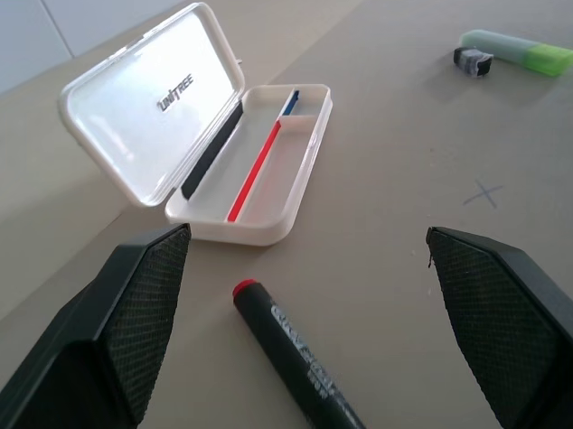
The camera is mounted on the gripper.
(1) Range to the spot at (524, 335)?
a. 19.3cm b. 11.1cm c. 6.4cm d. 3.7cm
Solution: c
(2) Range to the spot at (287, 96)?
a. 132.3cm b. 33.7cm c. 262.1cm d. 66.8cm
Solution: b
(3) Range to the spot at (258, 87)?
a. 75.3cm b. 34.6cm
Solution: b
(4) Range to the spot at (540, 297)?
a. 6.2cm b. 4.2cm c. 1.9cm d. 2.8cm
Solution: a
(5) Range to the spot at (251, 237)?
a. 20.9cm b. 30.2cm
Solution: a
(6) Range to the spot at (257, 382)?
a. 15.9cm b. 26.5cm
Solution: a
